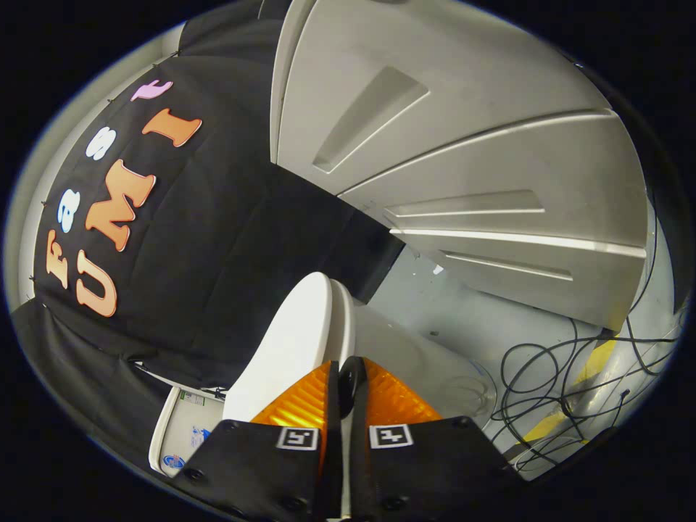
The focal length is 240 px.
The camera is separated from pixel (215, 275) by 88.8 cm.
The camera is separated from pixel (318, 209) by 95.1 cm.
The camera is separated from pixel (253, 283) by 96.3 cm.
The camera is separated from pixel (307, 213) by 94.1 cm.
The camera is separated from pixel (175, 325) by 88.3 cm.
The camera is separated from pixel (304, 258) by 100.8 cm.
